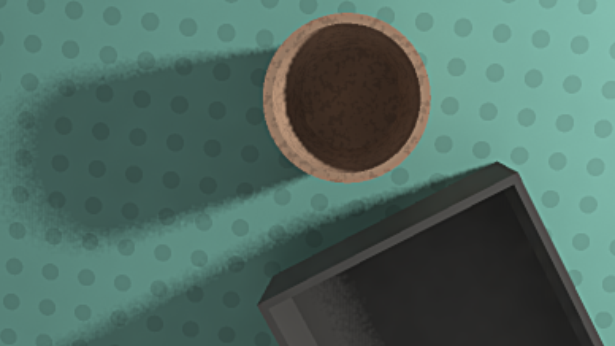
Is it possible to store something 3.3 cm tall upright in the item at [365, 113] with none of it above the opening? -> Yes.
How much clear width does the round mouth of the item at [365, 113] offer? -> About 5.6 cm.
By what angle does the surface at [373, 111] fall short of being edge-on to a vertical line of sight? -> About 90 degrees.
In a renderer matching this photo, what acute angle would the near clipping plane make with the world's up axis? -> About 83 degrees.
